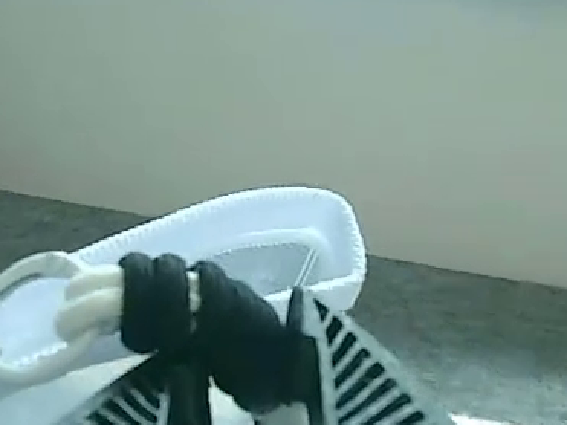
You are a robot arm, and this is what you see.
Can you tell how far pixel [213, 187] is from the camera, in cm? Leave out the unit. 53.4
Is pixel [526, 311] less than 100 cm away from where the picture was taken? Yes.
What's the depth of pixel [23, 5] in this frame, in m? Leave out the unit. 0.495
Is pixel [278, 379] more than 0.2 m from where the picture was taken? No.
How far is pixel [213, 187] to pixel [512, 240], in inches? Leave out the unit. 9.0
